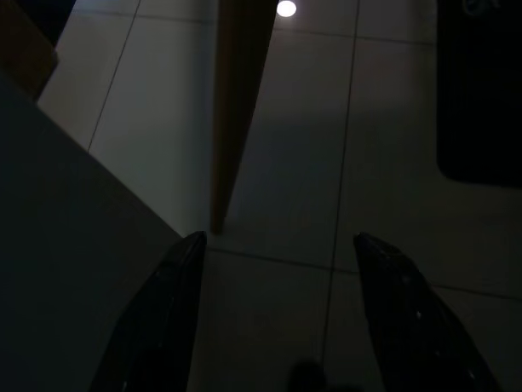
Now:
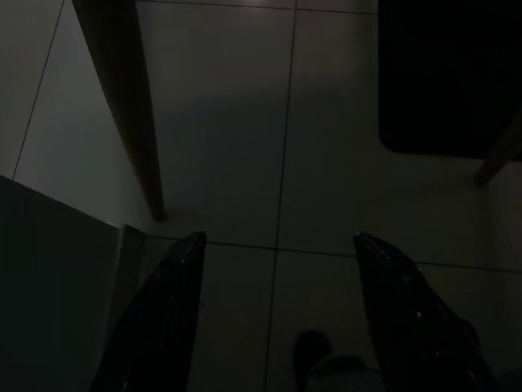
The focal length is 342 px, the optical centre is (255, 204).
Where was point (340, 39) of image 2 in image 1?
[397, 68]
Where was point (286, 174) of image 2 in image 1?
[342, 196]
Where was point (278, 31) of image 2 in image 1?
[337, 58]
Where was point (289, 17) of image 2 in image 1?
[348, 44]
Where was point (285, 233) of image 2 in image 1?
[340, 255]
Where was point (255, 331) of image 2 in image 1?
[308, 351]
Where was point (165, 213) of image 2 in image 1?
[222, 227]
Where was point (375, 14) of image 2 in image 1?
[432, 45]
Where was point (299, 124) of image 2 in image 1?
[356, 148]
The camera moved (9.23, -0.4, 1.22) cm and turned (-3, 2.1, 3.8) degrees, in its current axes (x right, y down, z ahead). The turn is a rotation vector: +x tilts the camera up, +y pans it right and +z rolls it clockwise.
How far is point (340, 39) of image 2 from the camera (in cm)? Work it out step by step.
Match in image 1: (397, 68)
Lens distortion: small
With the camera's turn undone = (397, 68) rotated by (3, -2.1, -3.8) degrees = (376, 40)
Parallax in x = 376 - 340 = 36 px
Pixels from centre = 376 - 255 = 121 px
Depth = (focal length × move right - pixels from centre × move ahead) / parallax = (342 × 9.23 - 121 × 1.22) / 36 = (3156.66 - 147.62) / 36 = 3009.04 / 36 = 83.6 cm
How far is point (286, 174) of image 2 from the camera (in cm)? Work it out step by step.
Match in image 1: (342, 196)
Lens distortion: small
With the camera's turn undone = (342, 196) rotated by (3, -2.1, -3.8) degrees = (328, 173)
Parallax in x = 328 - 286 = 42 px
Pixels from centre = 328 - 255 = 73 px
Depth = (focal length × move right - pixels from centre × move ahead) / parallax = (342 × 9.23 - 73 × 1.22) / 42 = (3156.66 - 89.06) / 42 = 3067.6 / 42 = 73.0 cm
